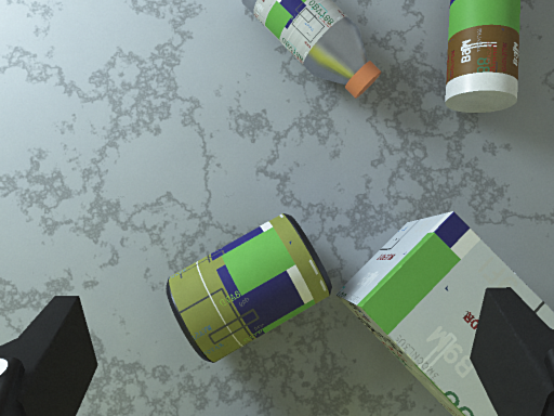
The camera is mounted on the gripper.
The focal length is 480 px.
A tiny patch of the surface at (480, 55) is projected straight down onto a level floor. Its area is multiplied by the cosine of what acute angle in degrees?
26 degrees

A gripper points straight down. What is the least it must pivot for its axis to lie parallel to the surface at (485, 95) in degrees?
1 degree

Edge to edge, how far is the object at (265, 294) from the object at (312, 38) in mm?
117 millimeters

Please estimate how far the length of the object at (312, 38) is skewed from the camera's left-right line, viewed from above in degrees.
46 degrees

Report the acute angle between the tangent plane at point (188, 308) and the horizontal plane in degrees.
15 degrees

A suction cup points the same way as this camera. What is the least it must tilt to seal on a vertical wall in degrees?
84 degrees

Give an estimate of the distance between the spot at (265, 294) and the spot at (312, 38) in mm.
206 millimeters

